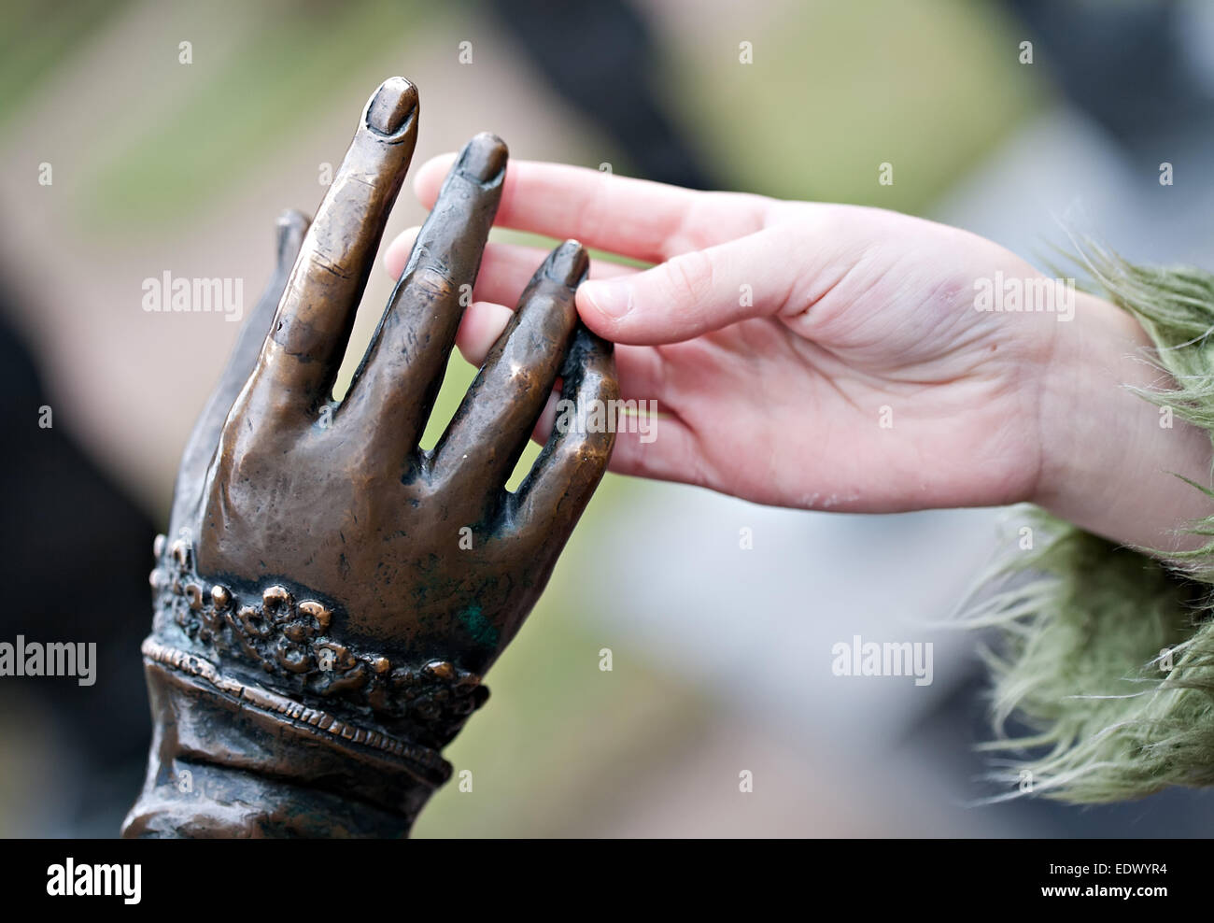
Q: From this vantage point, how far off is the bronze hand sculpture?
A: Approx. 15.5 inches.
Q: What's the depth to the point at column 444, row 685?
A: Approx. 16.3 inches.
Q: Which is at a greater distance from the camera, the point at column 870, row 419 or the point at column 394, row 350?
A: The point at column 870, row 419.
Q: Find the distance between the point at column 503, row 360 and the camera.
A: Approx. 16.2 inches.
Q: How distant is the point at column 870, row 419 from the bronze hand sculpture near column 360, row 515?
A: Approx. 7.8 inches.
Q: Kindly provide the distance between the point at column 444, row 685 and the point at column 503, row 360.
A: Approx. 3.8 inches.
